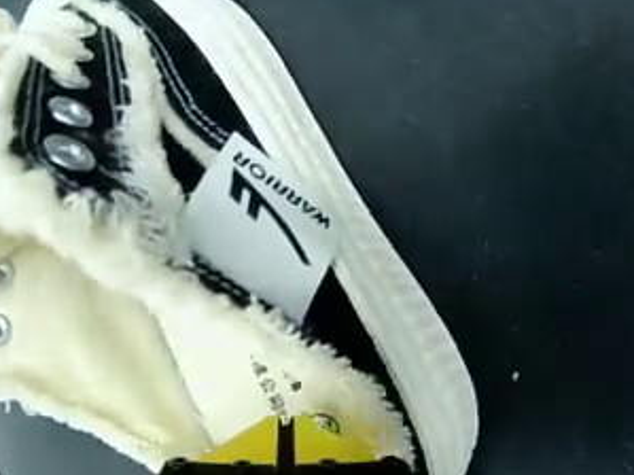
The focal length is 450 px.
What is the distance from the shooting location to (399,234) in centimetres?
13.5

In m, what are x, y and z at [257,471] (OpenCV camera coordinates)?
(-0.011, 0.045, 0.076)

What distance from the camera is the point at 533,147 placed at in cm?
11.1

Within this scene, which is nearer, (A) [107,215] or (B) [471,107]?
(A) [107,215]

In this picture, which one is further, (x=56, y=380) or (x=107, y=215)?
(x=56, y=380)

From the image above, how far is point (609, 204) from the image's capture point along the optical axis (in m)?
0.101

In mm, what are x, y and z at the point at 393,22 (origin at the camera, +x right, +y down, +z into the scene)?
(25, -67, 127)

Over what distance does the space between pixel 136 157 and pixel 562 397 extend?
133 millimetres

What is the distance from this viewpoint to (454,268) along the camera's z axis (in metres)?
0.127

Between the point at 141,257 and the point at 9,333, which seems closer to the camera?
the point at 141,257

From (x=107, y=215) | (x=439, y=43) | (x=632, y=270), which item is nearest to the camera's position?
(x=107, y=215)

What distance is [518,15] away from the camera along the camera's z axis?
107 mm

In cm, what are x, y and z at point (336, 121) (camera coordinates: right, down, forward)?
(0.7, -3.8, 14.2)

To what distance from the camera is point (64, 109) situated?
89 mm

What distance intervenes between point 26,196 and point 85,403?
7.2 cm

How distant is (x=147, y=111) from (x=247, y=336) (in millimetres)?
64

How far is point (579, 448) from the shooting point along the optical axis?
10.9cm

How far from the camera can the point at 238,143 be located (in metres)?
0.108

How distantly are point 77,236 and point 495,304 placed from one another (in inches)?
4.29

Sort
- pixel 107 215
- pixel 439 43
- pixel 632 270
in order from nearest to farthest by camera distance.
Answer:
pixel 107 215 < pixel 632 270 < pixel 439 43

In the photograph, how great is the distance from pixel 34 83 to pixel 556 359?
15.7cm

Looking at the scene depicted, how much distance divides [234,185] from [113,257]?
0.119 feet

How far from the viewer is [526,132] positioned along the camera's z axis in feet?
0.366
